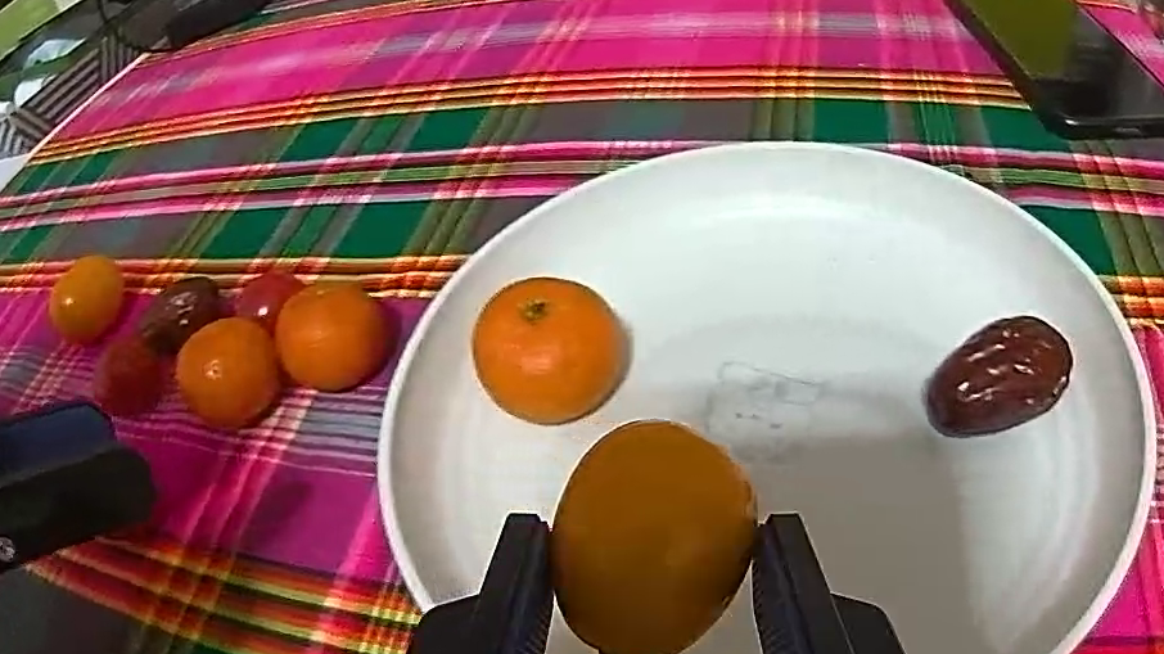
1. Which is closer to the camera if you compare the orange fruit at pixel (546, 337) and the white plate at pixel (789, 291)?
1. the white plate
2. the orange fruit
2.
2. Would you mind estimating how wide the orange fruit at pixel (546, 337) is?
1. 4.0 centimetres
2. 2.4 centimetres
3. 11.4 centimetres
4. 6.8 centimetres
1.
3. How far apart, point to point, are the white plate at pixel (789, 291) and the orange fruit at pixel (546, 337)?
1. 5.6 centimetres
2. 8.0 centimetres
2.
